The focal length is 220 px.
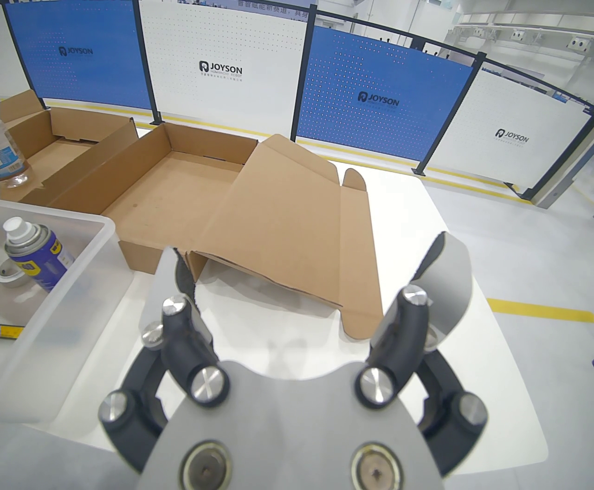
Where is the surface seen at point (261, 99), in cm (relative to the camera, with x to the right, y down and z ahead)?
(-34.6, -134.3, 214.7)

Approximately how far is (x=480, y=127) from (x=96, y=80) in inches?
153.03

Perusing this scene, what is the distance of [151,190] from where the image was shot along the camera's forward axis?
0.41m

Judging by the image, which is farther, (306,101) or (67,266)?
(306,101)

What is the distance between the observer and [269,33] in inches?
69.84

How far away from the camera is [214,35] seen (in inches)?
70.87

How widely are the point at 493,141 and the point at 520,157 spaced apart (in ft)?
1.33

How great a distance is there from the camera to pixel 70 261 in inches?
9.61

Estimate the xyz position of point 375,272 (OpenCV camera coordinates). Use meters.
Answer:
(0.127, 0.059, 0.358)

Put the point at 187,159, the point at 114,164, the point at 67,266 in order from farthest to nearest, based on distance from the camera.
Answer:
1. the point at 187,159
2. the point at 114,164
3. the point at 67,266

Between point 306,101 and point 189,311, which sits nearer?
point 189,311

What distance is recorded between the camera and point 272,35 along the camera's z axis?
1780 millimetres

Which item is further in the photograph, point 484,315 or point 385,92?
point 385,92

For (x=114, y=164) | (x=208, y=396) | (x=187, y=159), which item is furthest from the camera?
(x=187, y=159)

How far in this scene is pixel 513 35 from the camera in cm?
177.2

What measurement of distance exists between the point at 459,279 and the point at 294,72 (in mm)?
2397

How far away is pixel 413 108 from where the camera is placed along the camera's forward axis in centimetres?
204.2

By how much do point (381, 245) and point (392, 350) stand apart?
36.2cm

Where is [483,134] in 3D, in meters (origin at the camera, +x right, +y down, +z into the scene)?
(1.827, -0.992, 2.072)

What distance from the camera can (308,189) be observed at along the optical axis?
0.43m

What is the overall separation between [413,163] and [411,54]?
1.05 metres

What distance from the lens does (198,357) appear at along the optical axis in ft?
0.23

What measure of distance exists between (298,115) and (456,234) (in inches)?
70.63
